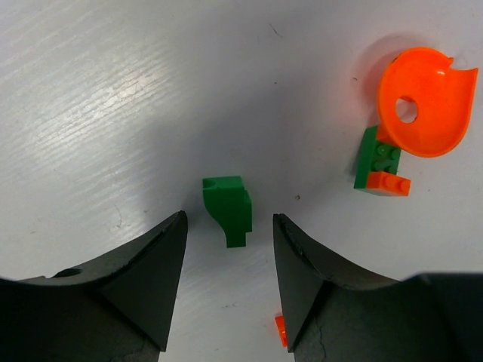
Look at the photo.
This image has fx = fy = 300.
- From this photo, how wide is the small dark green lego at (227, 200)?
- It's about 2.0 centimetres across.
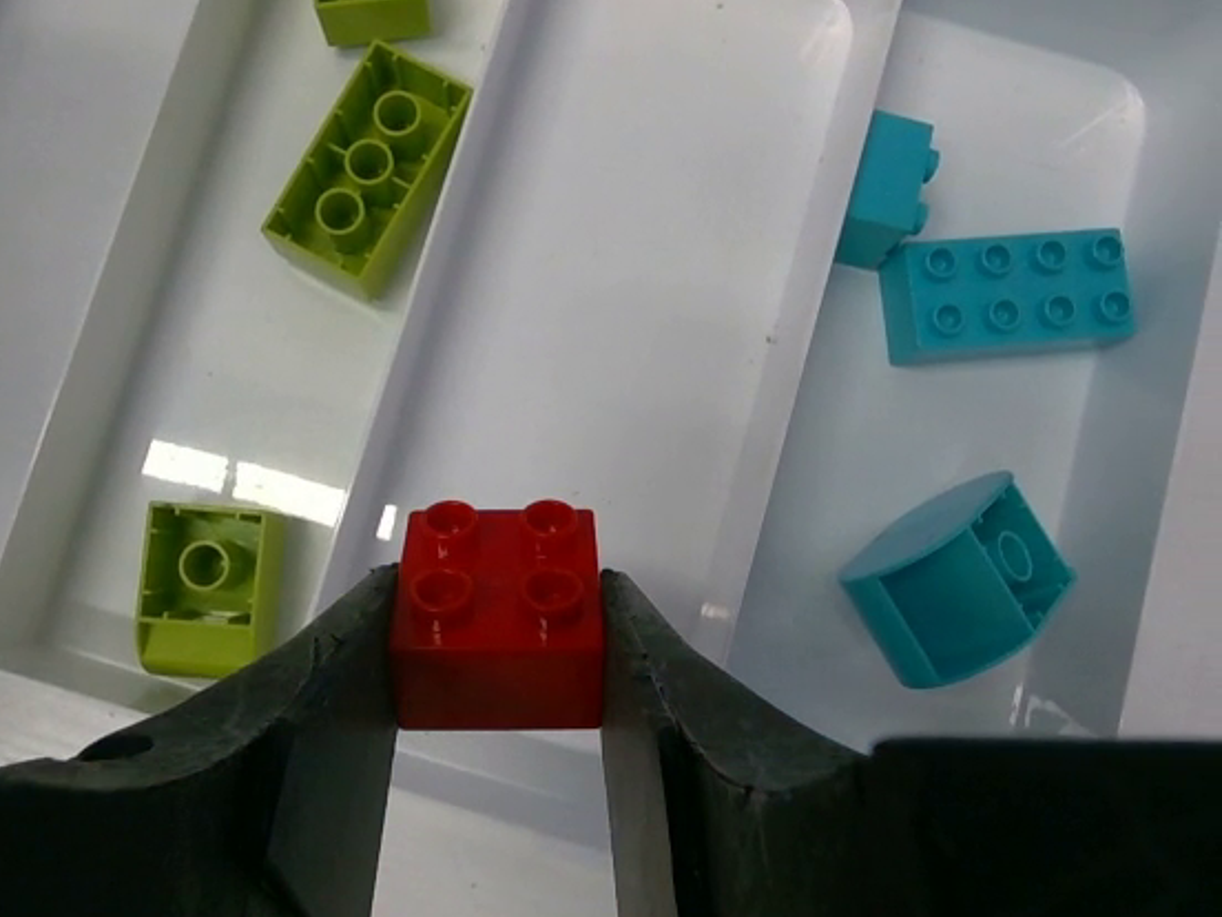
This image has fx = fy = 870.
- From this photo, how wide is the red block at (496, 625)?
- It's about 3.0 centimetres across.
